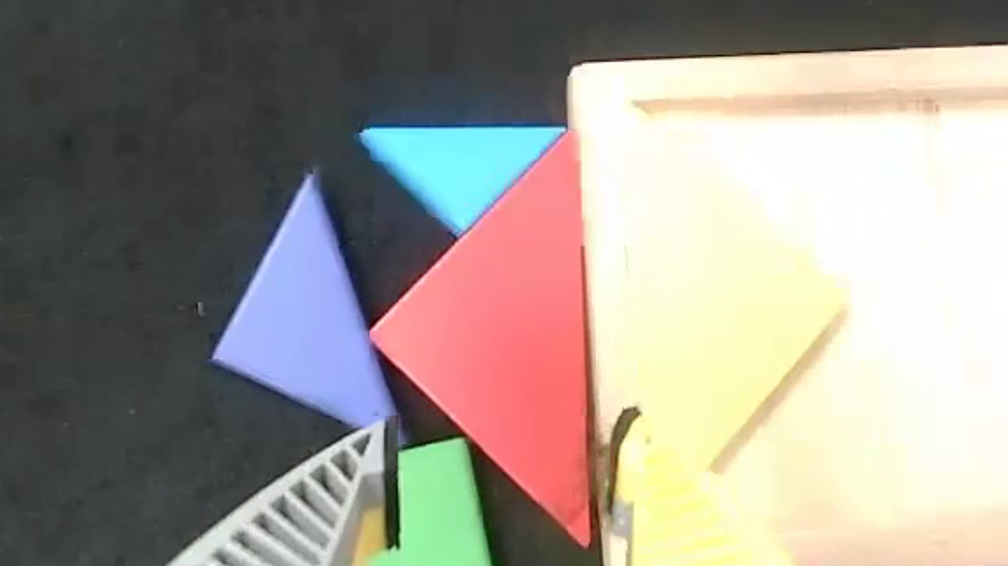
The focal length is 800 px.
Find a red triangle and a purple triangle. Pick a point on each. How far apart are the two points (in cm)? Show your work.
Red triangle: pixel (487, 331), depth: about 17.9 cm
Purple triangle: pixel (296, 335), depth: about 17.8 cm
Difference in the image plane: about 4.3 cm
Depth difference = 17.9 - 17.8 = 0.1 cm
Total distance = sqrt(difference in the image plane^2 + depth difference^2) = sqrt(4.3^2 + 0.1^2) = 4.3 cm
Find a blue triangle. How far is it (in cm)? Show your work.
Location: (457, 170)
Edges: (462, 128), (464, 231)
Span in pixels = sqrt((464 - 462)^2 + (231 - 128)^2) = 103 px
Actual span: about 2.4 cm
Distance from the camera = focal length * actual span / span in pixels = 800 * 2.4 / 103 = 18.6 cm
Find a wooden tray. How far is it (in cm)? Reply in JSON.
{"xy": [872, 158], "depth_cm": 19.0}
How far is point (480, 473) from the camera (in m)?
0.183
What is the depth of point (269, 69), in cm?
19.5
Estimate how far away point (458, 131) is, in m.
0.186
